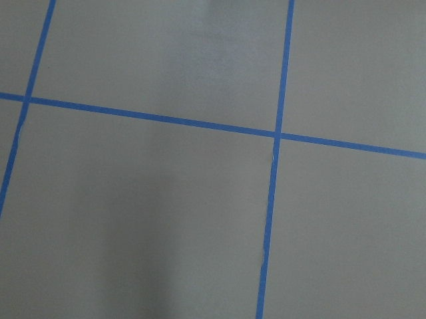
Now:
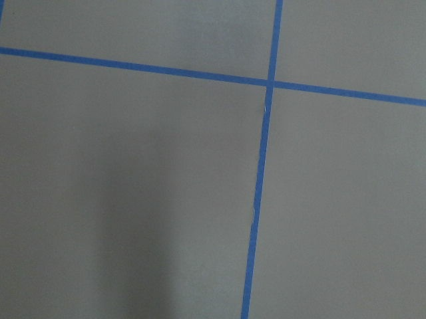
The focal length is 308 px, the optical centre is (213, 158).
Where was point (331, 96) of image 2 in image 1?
[332, 147]
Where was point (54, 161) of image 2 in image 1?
[78, 204]
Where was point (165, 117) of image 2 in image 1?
[182, 164]
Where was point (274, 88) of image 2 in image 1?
[281, 139]
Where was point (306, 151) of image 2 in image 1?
[310, 197]
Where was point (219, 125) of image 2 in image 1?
[231, 172]
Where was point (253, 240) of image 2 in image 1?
[262, 281]
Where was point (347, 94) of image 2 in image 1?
[346, 146]
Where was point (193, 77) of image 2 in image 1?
[208, 128]
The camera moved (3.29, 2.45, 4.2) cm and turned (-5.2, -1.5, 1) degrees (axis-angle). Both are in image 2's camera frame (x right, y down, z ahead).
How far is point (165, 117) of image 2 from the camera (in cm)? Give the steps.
Same point in image 1: (182, 164)
Lens distortion: small
With the camera's turn undone = (182, 164) rotated by (5.2, 1.5, -1) degrees = (190, 136)
Shift in x = 190 - 165 = 25 px
Pixels from centre = 190 - 213 = -23 px
Depth = (focal length · move right - pixels from centre · move ahead) / shift = (308 · 3.29 - (-23) · 4.2) / 25 = (1013.32 - (-96.6)) / 25 = 1109.92 / 25 = 44.4 cm
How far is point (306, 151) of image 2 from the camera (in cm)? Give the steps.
Same point in image 1: (310, 197)
Lens distortion: small
With the camera's turn undone = (310, 197) rotated by (5.2, 1.5, -1) degrees = (319, 167)
Shift in y = 167 - 151 = 16 px
Pixels from centre = 167 - 158 = 9 px
Depth = (focal length · move down - pixels from centre · move ahead) / shift = (308 · 2.45 - 9 · 4.2) / 16 = (754.6 - 37.8) / 16 = 716.8 / 16 = 44.8 cm
